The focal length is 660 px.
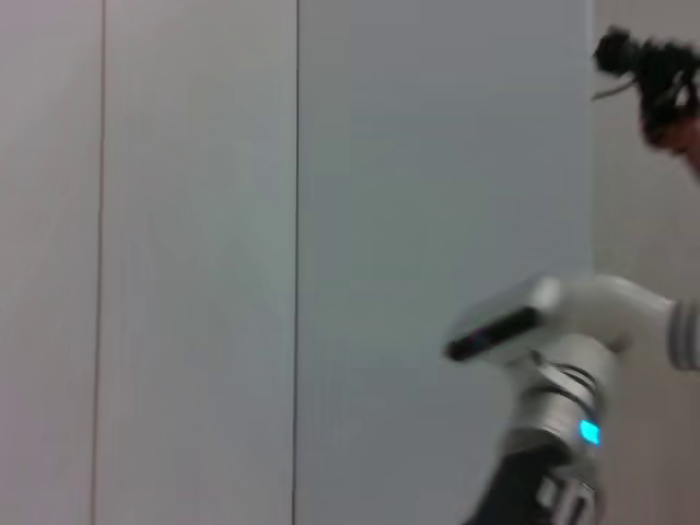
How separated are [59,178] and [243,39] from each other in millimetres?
367

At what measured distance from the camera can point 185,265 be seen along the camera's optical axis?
0.681 m

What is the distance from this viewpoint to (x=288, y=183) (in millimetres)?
918

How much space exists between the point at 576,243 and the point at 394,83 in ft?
1.062

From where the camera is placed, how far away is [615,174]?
177.5 cm

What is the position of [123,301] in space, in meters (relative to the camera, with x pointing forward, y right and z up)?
(0.588, -0.193, -0.031)

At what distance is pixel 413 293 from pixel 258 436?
0.275 meters

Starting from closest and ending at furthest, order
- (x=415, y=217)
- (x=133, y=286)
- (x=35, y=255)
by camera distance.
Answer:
(x=35, y=255)
(x=133, y=286)
(x=415, y=217)

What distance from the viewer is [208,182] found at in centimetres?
72.6

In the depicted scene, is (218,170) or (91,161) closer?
(91,161)

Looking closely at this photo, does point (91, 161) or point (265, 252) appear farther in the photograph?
point (265, 252)

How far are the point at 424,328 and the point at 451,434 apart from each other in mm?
141

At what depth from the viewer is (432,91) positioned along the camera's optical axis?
0.896 metres

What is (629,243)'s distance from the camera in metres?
1.756

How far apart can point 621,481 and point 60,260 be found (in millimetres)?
1517

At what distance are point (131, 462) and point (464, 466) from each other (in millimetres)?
441

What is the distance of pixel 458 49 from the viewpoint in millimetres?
885

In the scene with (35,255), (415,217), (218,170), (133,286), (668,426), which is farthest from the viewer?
(668,426)

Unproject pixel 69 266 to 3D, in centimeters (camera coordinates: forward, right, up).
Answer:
(52.9, -21.5, -0.1)

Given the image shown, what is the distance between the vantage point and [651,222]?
1.742m

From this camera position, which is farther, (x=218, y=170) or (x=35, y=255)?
(x=218, y=170)

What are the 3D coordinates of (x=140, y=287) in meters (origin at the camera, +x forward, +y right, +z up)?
(0.612, -0.185, -0.020)

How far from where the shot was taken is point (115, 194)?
1.913 feet
